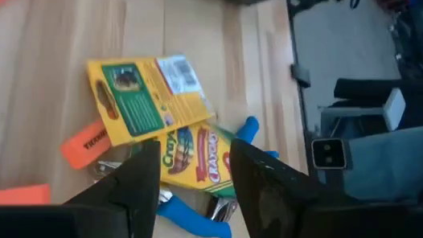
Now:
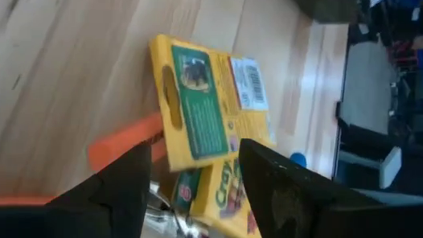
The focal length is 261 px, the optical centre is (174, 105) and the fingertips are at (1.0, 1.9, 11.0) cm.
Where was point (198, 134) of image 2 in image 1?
[134, 119]
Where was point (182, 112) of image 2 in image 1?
[118, 108]
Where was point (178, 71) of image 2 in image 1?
[110, 81]
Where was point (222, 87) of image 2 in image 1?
[151, 83]
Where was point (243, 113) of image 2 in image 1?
[175, 97]
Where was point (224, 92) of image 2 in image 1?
[154, 86]
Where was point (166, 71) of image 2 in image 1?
[98, 85]
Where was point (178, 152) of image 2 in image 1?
[117, 134]
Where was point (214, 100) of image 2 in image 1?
[145, 94]
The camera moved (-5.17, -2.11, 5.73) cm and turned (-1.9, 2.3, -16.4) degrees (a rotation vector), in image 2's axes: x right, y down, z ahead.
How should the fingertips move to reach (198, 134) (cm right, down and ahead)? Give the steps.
Match in image 1: (134, 119)
Lens distortion: small
Corrected for the turn = (134, 119) rotated by (1.9, -2.3, 16.4) degrees = (122, 97)
Shift in x = 122 - 198 = -76 px
Pixels from centre = 122 - 174 = -52 px
Depth = (focal length * move right - pixels from centre * move ahead) / shift = (261 * (-5.17) - (-52) * 5.73) / (-76) = (-1349.37 - (-297.96)) / (-76) = -1051.41 / (-76) = 13.8 cm
Right of the camera = (x - centre x) * depth / focal length = (198 - 174) * 13.8 / 261 = 1.3 cm
Down from the camera = (y - centre y) * depth / focal length = (134 - 105) * 13.8 / 261 = 1.5 cm
Offset = (right, down, depth) - fingertips = (1.3, 1.5, 13.8) - (1.0, 1.9, 11.0) = (0.3, -0.4, 2.8) cm
Is that point where the fingertips would close? no
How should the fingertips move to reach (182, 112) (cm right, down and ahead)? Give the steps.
Match in image 1: (118, 108)
Lens distortion: small
Corrected for the turn = (118, 108) rotated by (1.9, -2.3, 16.4) degrees = (110, 82)
Shift in x = 110 - 182 = -72 px
Pixels from centre = 110 - 174 = -64 px
Depth = (focal length * move right - pixels from centre * move ahead) / shift = (261 * (-5.17) - (-64) * 5.73) / (-72) = (-1349.37 - (-366.72)) / (-72) = -982.65 / (-72) = 13.6 cm
Right of the camera = (x - centre x) * depth / focal length = (182 - 174) * 13.6 / 261 = 0.4 cm
Down from the camera = (y - centre y) * depth / focal length = (112 - 105) * 13.6 / 261 = 0.4 cm
Offset = (right, down, depth) - fingertips = (0.4, 0.4, 13.6) - (1.0, 1.9, 11.0) = (-0.6, -1.5, 2.6) cm
Is that point where the fingertips would close? no
